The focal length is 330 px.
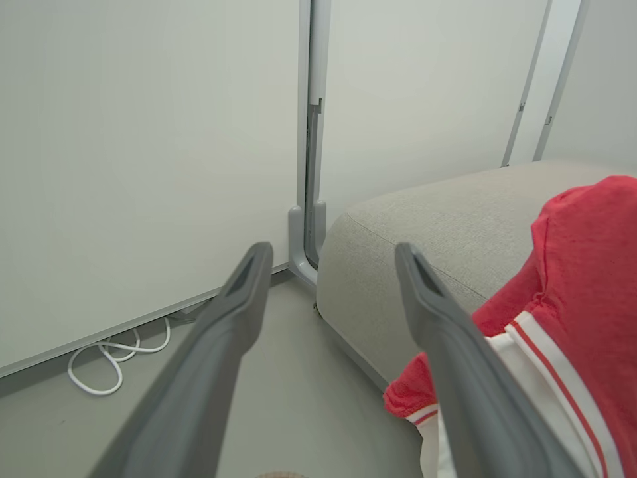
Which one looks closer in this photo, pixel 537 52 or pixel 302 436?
pixel 302 436

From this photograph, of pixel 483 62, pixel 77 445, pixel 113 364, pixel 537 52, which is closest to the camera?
pixel 77 445

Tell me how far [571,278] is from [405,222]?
349 mm

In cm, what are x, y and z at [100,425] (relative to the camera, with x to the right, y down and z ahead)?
(-37.4, 32.1, 57.7)

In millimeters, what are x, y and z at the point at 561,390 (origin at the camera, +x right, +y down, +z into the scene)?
(129, 81, 161)

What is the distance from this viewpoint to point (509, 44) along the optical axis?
106.6 cm

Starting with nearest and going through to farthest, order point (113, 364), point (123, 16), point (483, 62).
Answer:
point (123, 16) < point (113, 364) < point (483, 62)

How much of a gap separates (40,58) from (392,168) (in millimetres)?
818

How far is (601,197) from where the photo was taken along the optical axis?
0.518ft

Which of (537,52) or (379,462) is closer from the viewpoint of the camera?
(379,462)

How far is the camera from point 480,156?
1.269m

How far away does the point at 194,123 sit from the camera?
23.80 inches

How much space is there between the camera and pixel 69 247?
570 millimetres

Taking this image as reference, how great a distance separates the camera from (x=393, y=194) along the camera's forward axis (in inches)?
24.85

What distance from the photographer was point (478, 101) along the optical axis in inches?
43.35

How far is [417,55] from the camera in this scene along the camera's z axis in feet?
2.773

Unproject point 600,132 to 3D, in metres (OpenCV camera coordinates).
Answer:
(1.056, -0.399, 1.091)

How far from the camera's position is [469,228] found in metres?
0.467

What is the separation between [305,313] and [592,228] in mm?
720

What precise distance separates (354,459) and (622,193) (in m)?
0.546

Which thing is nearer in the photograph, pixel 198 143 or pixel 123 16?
pixel 123 16

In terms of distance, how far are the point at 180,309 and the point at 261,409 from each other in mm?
297

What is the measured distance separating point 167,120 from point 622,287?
0.640m
